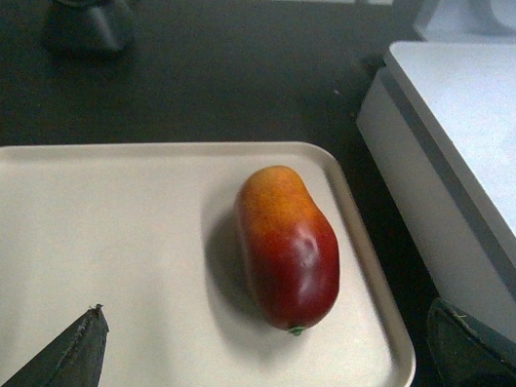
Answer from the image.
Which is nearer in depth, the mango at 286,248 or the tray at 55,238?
mango
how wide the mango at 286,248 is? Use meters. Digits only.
0.057
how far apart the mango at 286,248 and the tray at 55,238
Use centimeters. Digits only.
16.6
